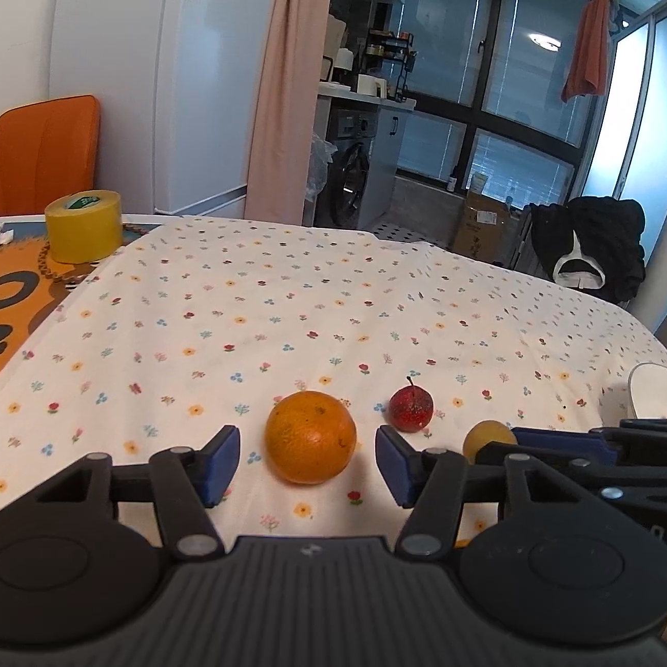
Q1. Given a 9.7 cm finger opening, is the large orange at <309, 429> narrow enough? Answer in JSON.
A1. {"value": true}

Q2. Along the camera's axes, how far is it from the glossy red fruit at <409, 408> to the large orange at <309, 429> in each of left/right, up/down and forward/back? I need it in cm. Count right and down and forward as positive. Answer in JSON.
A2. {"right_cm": -5.4, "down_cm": 0.1, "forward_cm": -4.2}

